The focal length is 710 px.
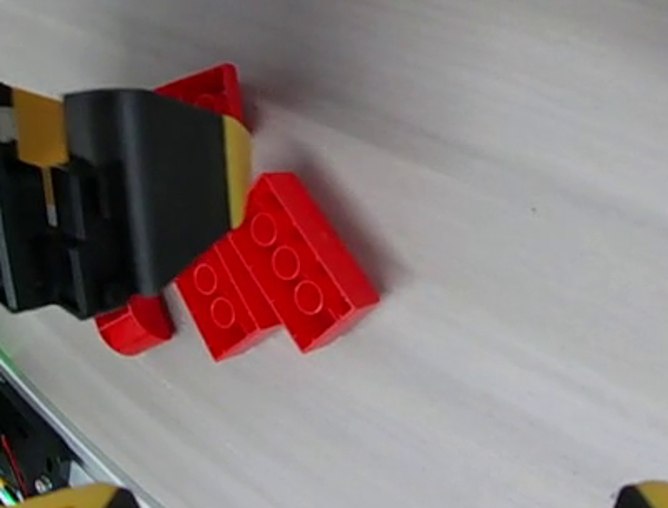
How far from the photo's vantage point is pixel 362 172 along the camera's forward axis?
271 millimetres

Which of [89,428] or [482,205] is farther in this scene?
[89,428]

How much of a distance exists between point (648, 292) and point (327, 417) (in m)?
0.142

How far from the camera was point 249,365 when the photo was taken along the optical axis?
1.029 feet

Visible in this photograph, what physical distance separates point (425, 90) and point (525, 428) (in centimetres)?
13.0

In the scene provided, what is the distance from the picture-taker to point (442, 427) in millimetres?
264

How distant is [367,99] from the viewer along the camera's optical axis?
0.266m

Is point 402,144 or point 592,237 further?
point 402,144

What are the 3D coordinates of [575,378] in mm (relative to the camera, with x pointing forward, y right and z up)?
(234, 83, -45)

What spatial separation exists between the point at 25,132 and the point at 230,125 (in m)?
0.063

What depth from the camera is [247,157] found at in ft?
0.718

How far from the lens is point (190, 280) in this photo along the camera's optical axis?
0.972 ft

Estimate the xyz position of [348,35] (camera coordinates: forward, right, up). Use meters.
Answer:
(0.267, 0.005, 0.085)

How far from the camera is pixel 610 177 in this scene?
0.219m

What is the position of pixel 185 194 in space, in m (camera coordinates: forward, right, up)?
(0.202, -0.043, 0.017)

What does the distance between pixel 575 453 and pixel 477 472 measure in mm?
40

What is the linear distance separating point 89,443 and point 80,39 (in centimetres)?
23.4

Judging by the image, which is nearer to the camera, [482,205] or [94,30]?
[482,205]

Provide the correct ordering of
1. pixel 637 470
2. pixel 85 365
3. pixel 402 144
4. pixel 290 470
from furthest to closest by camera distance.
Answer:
pixel 85 365, pixel 290 470, pixel 402 144, pixel 637 470

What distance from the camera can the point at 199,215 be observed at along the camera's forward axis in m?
0.207

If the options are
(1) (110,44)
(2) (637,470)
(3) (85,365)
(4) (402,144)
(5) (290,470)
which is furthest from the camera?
(3) (85,365)

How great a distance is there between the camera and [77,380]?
0.391m

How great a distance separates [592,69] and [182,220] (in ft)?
0.463
